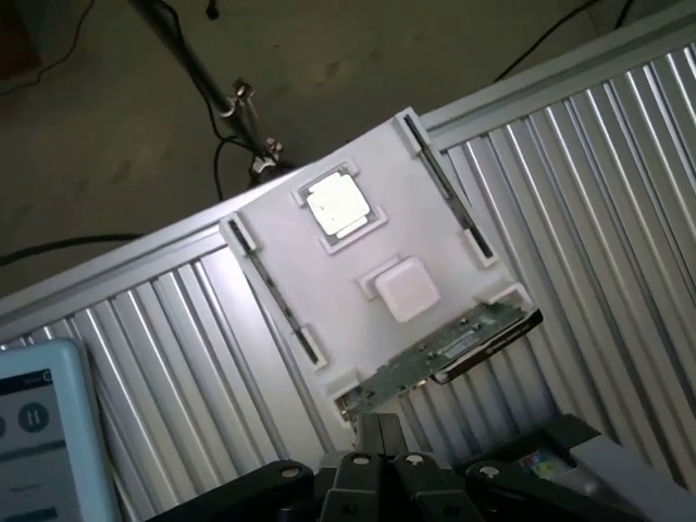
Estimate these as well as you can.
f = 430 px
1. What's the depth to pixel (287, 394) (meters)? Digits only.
0.38
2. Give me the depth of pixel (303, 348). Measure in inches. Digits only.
14
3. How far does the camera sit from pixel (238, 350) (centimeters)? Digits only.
38
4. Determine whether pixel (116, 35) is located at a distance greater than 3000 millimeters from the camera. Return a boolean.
False
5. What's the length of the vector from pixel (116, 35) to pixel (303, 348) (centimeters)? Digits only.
133
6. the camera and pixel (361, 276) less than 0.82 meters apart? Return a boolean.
True
